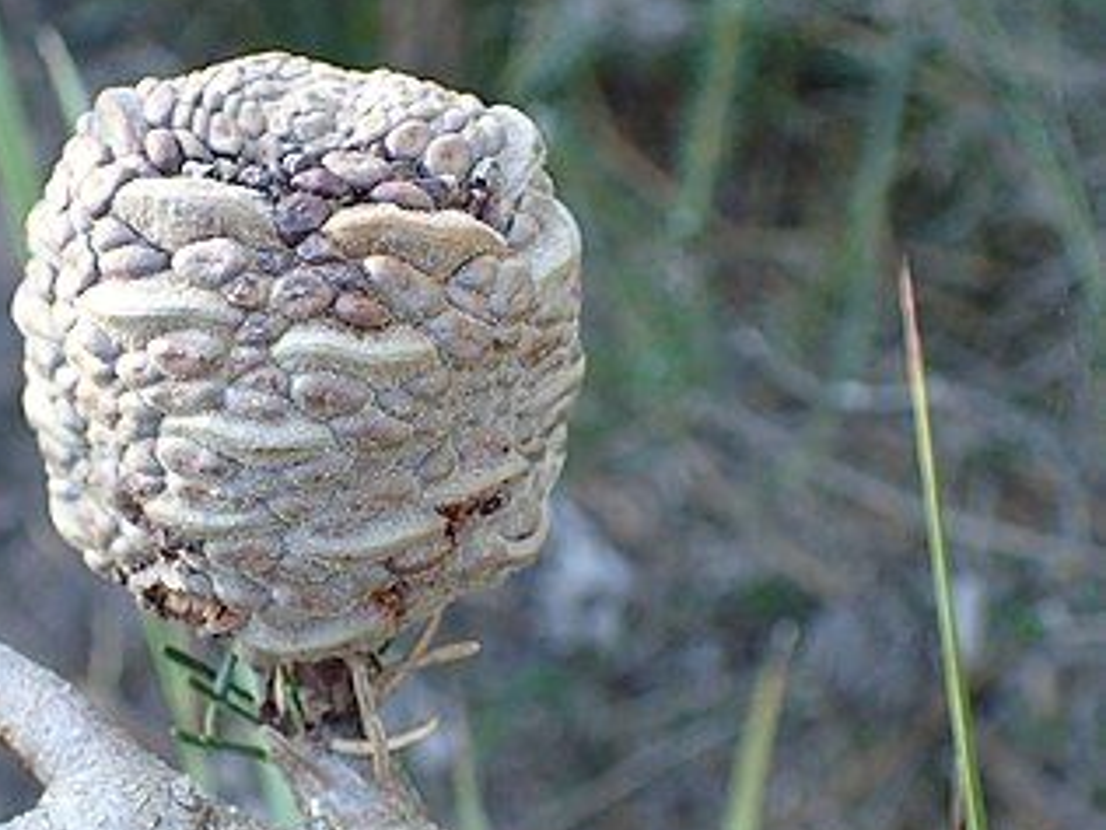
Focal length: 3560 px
The true width of the banksia cone @ (302, 348) is 2 in.
Looking through the camera, the banksia cone @ (302, 348) is about 11 in away.
